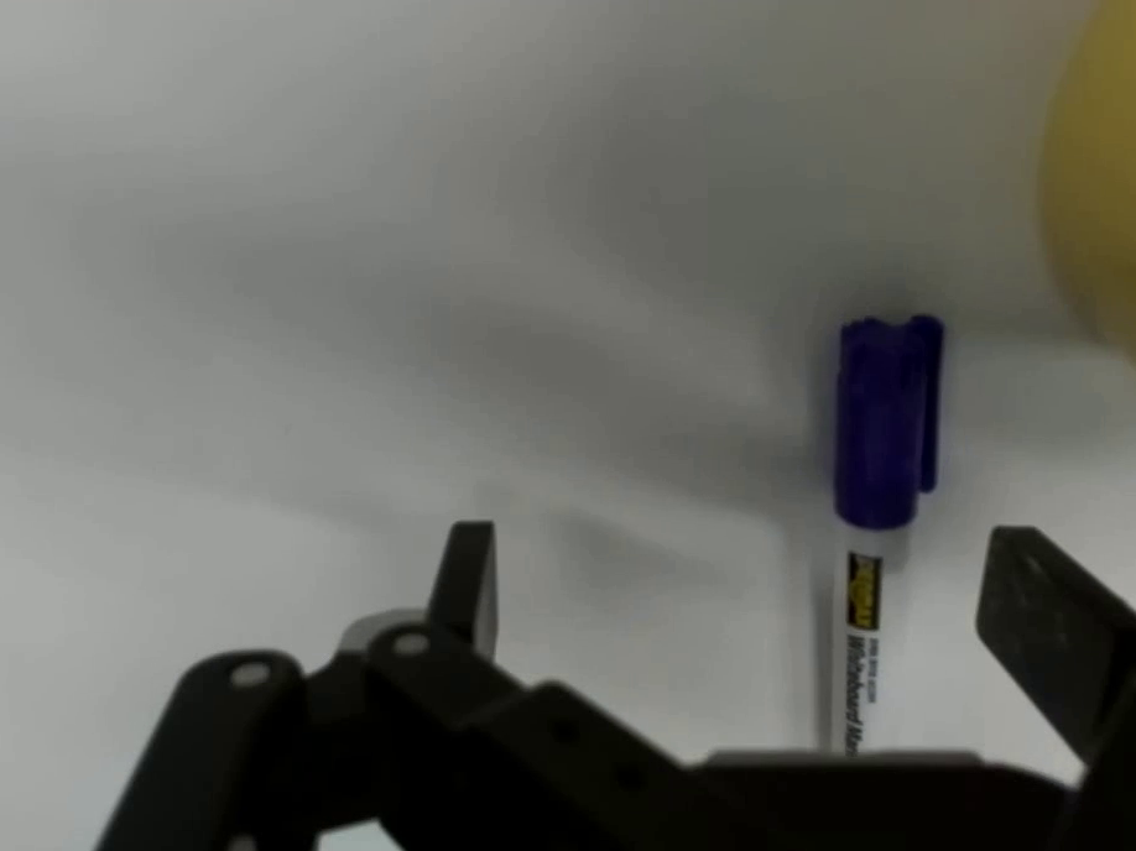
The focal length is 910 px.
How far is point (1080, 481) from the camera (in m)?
0.185
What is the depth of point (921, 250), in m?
0.158
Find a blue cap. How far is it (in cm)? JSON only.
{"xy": [891, 354], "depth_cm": 15.7}
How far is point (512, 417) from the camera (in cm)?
17.6
